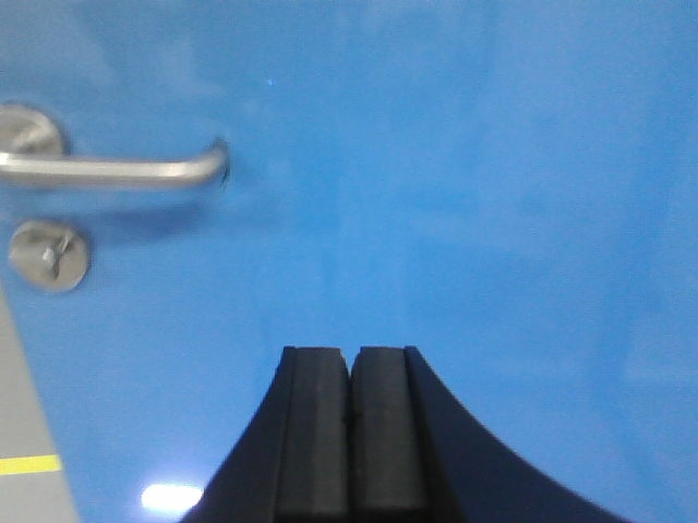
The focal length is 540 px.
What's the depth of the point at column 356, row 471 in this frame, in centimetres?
Looks like 8.3 centimetres.
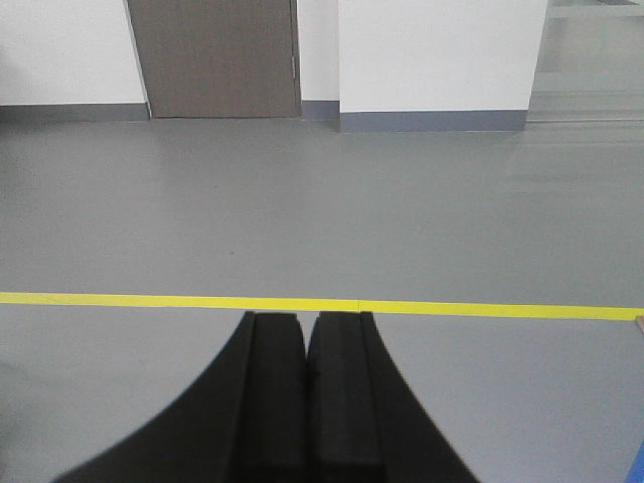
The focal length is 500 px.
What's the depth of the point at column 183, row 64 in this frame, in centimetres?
Looks like 283.2 centimetres.
